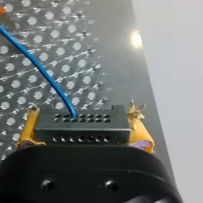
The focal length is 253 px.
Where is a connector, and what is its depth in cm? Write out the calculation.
Pixel: (80, 131)
Edges: (35, 125), (128, 124)
Apparent size = sqrt((128 - 35)^2 + (125 - 124)^2) = 93 px
Actual size: about 4.4 cm
Depth = focal length * actual size / apparent size = 253 * 4.4 / 93 = 12.0 cm
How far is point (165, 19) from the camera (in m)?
0.300
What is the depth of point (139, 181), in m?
0.075
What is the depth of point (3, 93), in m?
0.291
